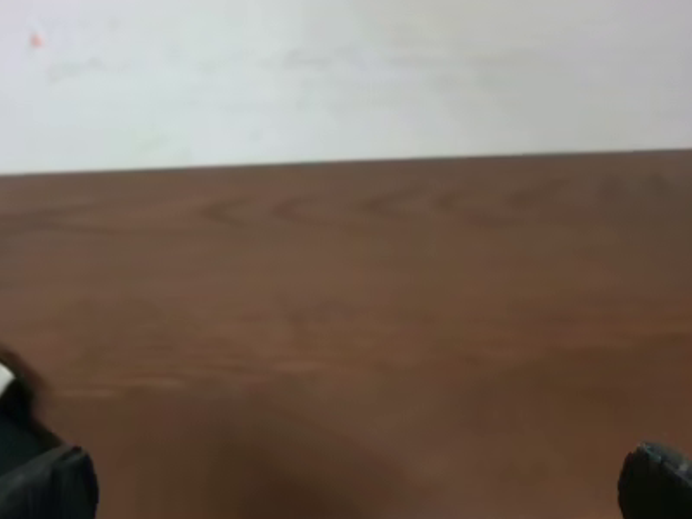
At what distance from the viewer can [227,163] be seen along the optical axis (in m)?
0.754

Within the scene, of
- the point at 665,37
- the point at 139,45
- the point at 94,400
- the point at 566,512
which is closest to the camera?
the point at 566,512

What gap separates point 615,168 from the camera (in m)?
0.797

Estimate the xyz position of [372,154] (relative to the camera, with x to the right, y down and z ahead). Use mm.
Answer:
(38, -143, 776)

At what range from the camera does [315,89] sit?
704 millimetres

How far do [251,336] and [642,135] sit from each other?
64.7 cm

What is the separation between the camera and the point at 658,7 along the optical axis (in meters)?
0.692

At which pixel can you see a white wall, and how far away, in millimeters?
[357,49], 678 millimeters

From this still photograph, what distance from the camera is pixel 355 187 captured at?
73.7 cm

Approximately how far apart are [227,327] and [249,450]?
13.6 cm

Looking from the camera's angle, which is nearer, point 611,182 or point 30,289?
point 30,289

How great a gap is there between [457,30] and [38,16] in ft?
1.532

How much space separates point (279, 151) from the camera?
2.469 ft

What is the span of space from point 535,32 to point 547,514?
0.554 m

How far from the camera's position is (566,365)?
0.534m

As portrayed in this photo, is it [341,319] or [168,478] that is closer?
[168,478]

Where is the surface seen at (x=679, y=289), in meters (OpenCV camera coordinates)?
(0.376, 0.034, 0.620)

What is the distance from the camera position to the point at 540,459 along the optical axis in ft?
1.510
